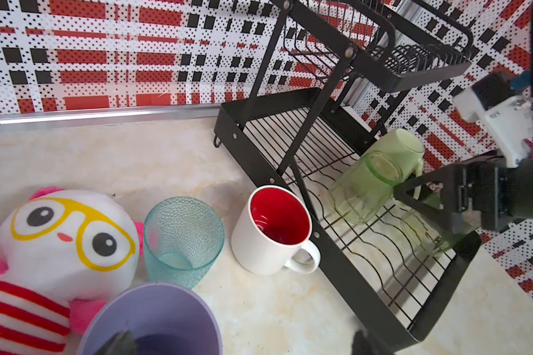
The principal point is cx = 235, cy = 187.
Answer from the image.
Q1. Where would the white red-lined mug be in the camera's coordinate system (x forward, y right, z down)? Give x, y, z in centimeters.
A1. (32.5, 1.6, 5.3)

